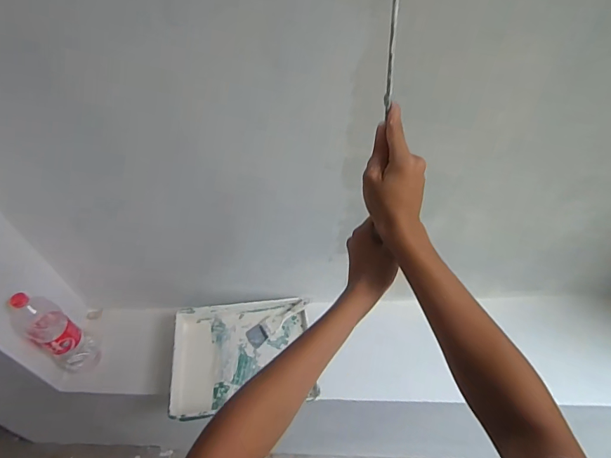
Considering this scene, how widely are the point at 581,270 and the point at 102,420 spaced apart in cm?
159.9

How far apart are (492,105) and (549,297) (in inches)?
26.42

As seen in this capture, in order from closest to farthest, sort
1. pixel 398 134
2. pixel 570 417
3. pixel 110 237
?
pixel 398 134 → pixel 110 237 → pixel 570 417

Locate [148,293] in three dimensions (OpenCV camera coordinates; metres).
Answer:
(-0.424, 0.174, 1.058)

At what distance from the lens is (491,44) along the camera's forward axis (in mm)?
601

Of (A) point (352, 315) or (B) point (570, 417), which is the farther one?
(B) point (570, 417)

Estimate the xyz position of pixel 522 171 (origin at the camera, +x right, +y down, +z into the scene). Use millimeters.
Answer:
(414, -109, 773)

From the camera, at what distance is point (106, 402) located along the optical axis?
1.425 meters

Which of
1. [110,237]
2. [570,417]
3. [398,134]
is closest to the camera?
[398,134]

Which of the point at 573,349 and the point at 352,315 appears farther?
the point at 573,349

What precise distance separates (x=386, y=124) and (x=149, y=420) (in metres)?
1.380

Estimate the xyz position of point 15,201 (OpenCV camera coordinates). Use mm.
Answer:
(-630, -60, 844)

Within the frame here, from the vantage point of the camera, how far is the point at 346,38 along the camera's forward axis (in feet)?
1.970

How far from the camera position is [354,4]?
0.568m

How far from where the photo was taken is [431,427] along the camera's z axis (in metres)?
1.397

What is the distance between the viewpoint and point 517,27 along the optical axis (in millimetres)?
588

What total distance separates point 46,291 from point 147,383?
349 mm

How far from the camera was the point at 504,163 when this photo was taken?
76.3 cm

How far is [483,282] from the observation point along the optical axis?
1069mm

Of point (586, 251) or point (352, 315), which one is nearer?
point (352, 315)

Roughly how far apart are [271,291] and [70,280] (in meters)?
0.531

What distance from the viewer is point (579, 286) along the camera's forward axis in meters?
1.078

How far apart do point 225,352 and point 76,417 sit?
80.9 centimetres
